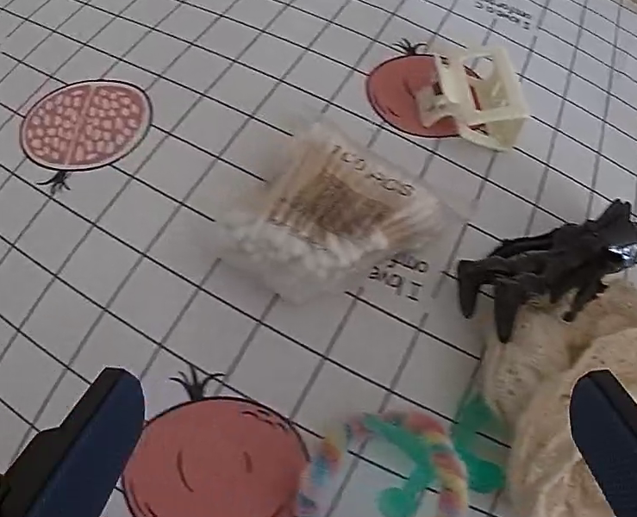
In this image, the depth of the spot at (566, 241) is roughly 0.21 meters.
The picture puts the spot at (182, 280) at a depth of 0.22 meters.
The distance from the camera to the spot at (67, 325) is 0.20 meters.
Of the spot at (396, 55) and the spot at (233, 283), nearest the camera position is the spot at (233, 283).
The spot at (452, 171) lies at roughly 0.25 meters from the camera.
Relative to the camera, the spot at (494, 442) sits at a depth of 0.20 meters.
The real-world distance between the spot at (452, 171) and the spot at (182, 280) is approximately 0.14 meters.
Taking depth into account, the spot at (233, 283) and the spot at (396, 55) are 0.16 meters apart.
